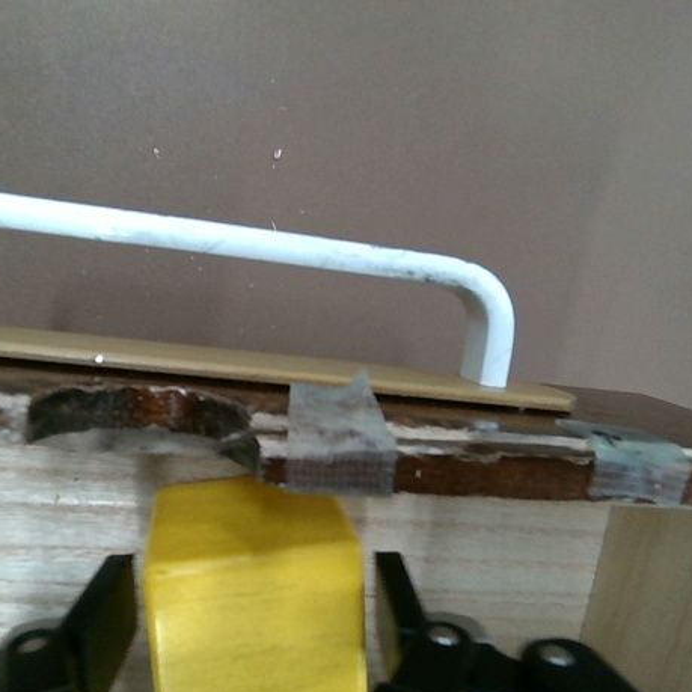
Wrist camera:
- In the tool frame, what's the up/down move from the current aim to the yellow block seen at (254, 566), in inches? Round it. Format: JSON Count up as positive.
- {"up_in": 1}
